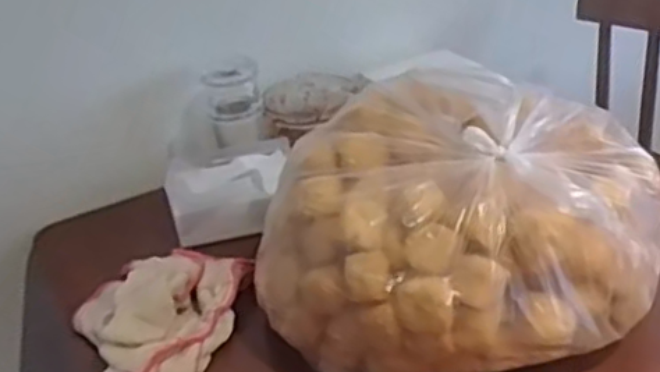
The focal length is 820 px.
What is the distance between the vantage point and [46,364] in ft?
3.088

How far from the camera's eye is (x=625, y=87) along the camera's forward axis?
1001 millimetres

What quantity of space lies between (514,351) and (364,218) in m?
0.138

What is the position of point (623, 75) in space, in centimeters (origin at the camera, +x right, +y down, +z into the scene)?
(36.3, -13.6, 99.9)

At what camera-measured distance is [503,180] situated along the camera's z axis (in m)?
0.550

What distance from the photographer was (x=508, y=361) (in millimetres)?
562

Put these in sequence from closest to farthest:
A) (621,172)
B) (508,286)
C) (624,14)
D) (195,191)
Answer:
(508,286) < (621,172) < (195,191) < (624,14)

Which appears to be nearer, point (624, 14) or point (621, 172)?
point (621, 172)

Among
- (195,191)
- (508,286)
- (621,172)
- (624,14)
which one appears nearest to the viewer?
(508,286)

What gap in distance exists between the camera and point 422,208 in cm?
53.9

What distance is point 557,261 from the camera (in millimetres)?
524

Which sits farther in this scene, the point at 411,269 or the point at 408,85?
the point at 408,85

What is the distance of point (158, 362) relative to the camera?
24.52 inches

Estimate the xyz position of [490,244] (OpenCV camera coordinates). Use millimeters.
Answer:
(104, 38, 527)

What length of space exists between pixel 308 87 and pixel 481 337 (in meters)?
0.423

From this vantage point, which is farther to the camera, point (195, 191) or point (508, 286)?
point (195, 191)

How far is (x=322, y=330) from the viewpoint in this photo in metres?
0.580

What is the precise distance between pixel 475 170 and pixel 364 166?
0.083m

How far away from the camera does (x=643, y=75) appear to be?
38.85 inches

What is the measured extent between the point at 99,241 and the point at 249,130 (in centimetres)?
21.4

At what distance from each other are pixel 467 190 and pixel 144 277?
27.7 centimetres

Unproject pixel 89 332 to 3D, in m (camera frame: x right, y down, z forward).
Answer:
(-0.193, 0.118, 0.679)

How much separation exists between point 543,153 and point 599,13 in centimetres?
48.4
